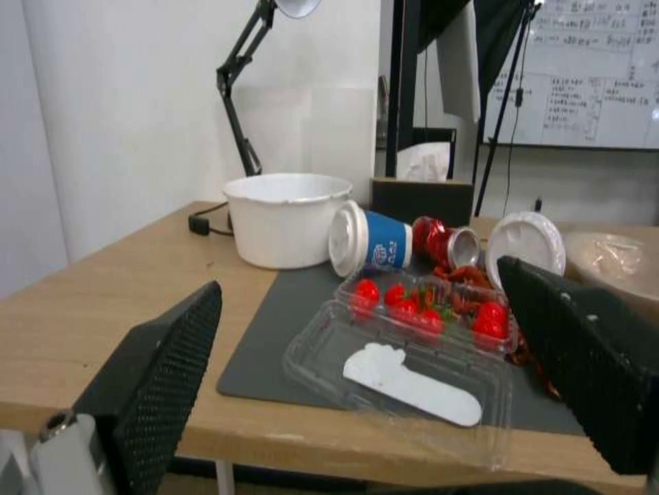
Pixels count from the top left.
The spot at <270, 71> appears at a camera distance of 81.1 cm.
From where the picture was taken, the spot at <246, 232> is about 51.9 cm away.
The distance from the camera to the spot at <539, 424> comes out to 27.4 cm.
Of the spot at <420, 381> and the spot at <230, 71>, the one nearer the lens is the spot at <420, 381>.
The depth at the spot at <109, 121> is 88.2 cm.
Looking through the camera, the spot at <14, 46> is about 79.4 cm away.
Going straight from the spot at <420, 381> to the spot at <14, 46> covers 108.0 cm.
